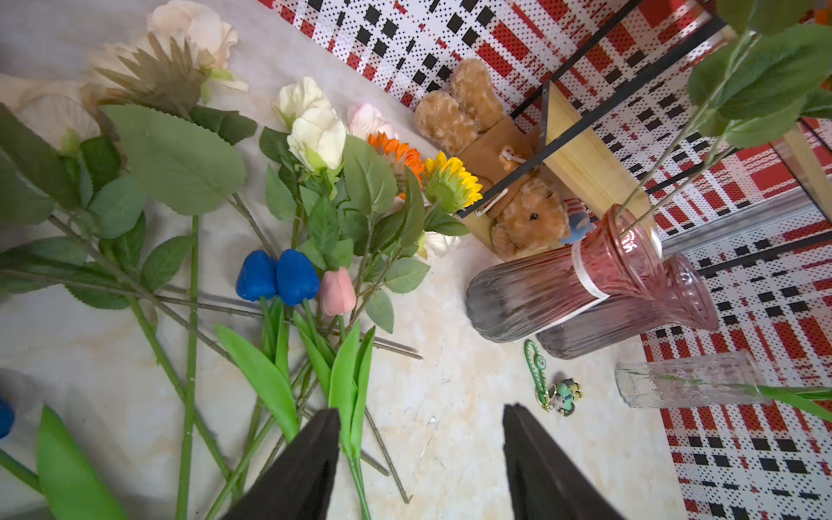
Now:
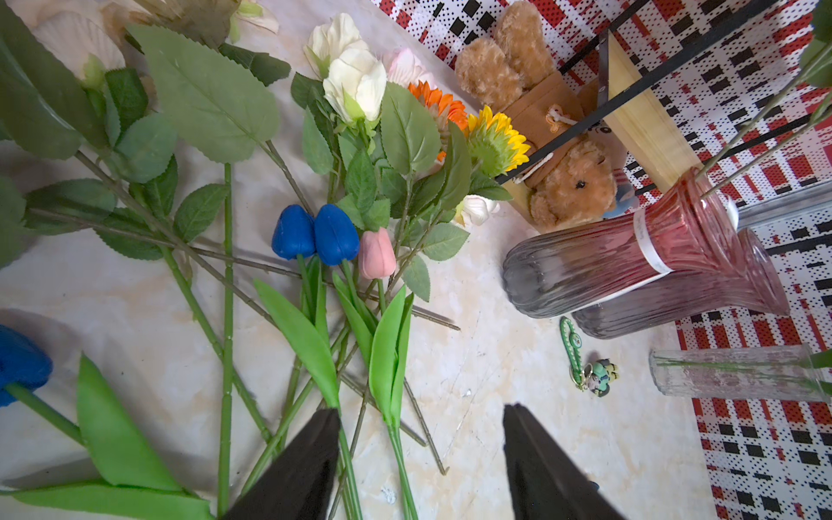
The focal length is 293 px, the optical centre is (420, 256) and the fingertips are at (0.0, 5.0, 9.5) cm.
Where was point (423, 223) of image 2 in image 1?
[386, 258]
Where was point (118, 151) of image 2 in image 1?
[89, 210]
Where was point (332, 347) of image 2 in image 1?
[293, 383]
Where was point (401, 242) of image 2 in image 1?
[363, 278]
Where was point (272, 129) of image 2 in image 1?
[238, 183]
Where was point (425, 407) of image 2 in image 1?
[388, 436]
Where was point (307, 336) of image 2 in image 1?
[267, 374]
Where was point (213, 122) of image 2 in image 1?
[182, 180]
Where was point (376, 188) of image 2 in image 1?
[339, 229]
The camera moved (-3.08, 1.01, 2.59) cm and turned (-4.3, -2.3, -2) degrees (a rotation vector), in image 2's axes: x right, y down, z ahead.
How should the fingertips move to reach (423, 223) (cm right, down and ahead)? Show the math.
Same point in image 1: (386, 258)
Lens distortion: small
With the camera's turn undone = (386, 258) rotated by (4.3, 2.3, 2) degrees = (398, 235)
Parallax in x = 398 - 423 = -25 px
Pixels from centre = 398 - 420 = -22 px
Depth = (focal length * move right - pixels from centre * move ahead) / parallax = (293 * (-3.08) - (-22) * 2.59) / (-25) = (-902.44 - (-56.98)) / (-25) = -845.46 / (-25) = 33.8 cm
Right of the camera ~ 0.4 cm
Down from the camera ~ -3.6 cm
Offset = (right, down, depth) - fingertips = (0.4, -3.6, 33.8) - (0.0, 5.0, 9.5) = (0.4, -8.6, 24.3) cm
Between the fingers? no
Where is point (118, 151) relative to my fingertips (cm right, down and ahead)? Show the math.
Same point in image 1: (89, 210)
Lens distortion: small, but non-square pixels can throw off triangulation
Depth by eye ~ 19.7 cm
Right of the camera ~ -20.5 cm
Down from the camera ~ -6.7 cm
Offset = (right, down, depth) - fingertips = (-20.5, -6.7, 19.7) - (0.0, 5.0, 9.5) = (-20.5, -11.7, 10.2) cm
Between the fingers? no
